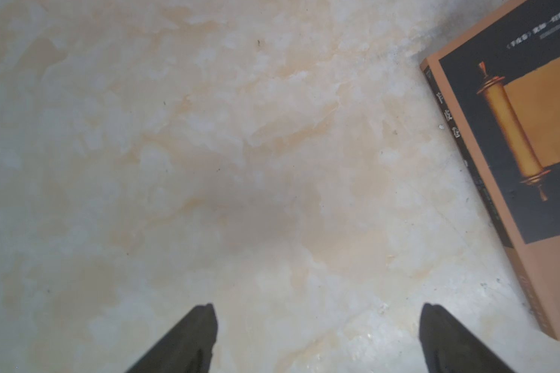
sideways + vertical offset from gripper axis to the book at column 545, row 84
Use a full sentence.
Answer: In gripper coordinates, pointing the fingers straight at the book at column 545, row 84 calls for a shift of 139 mm to the right and 59 mm up.
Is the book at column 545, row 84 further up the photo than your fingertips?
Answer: Yes.
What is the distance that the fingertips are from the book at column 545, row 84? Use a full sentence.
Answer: Measured at the fingertips, my distance to the book at column 545, row 84 is 173 mm.
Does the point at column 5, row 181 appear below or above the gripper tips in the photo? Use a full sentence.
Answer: In the photo, the point at column 5, row 181 is above the gripper tips.
